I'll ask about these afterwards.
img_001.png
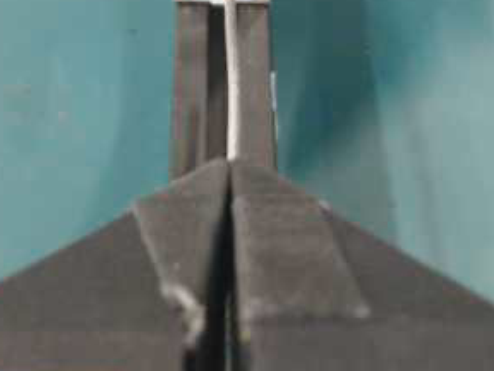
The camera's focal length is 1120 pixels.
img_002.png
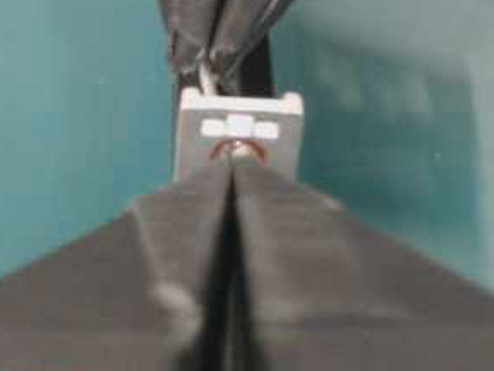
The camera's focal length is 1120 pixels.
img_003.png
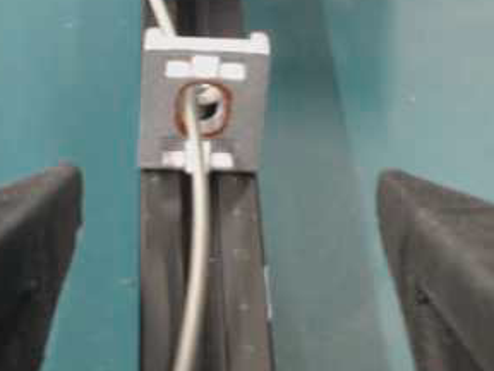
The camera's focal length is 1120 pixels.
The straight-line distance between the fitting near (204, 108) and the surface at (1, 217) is 7cm.
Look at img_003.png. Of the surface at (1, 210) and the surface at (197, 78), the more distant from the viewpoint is the surface at (197, 78).
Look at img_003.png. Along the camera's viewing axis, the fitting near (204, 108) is 17cm out.
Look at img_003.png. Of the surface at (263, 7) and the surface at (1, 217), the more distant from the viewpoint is the surface at (263, 7).
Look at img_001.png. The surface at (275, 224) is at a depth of 11cm.
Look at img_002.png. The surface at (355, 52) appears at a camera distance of 28cm.
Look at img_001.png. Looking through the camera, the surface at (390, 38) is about 28cm away.
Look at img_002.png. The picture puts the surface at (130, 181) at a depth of 24cm.
